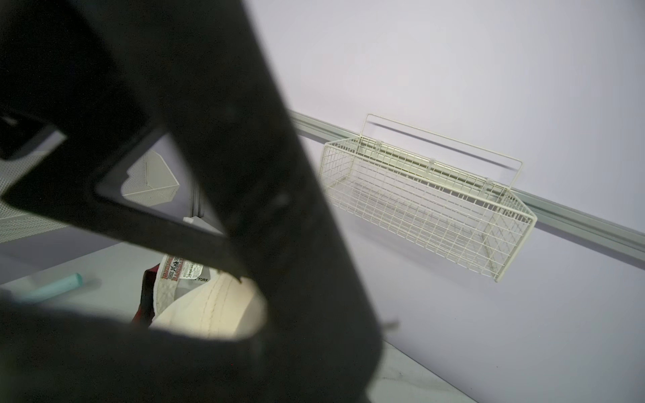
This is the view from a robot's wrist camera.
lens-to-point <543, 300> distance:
38.8 centimeters
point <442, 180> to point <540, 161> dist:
13.4 centimeters
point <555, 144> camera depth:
33.2 centimeters
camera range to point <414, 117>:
41.4 centimeters
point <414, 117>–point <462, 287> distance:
32.4 centimeters
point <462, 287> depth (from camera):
44.6 centimeters
